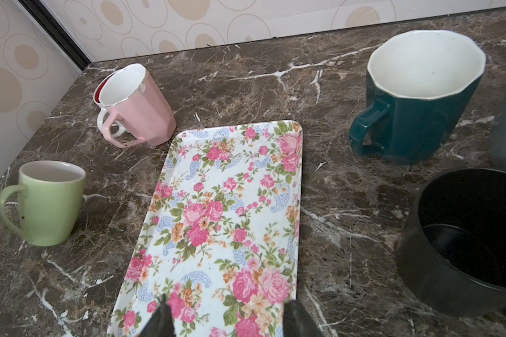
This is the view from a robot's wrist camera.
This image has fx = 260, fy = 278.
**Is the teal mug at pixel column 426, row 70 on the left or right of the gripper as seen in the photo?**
right

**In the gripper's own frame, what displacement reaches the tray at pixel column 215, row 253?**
18 mm left, 144 mm down, 180 mm forward

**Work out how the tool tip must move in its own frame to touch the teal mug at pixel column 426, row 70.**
187 mm right, 53 mm up, 202 mm forward

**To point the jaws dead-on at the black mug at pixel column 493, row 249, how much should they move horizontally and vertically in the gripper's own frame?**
223 mm right, 69 mm down

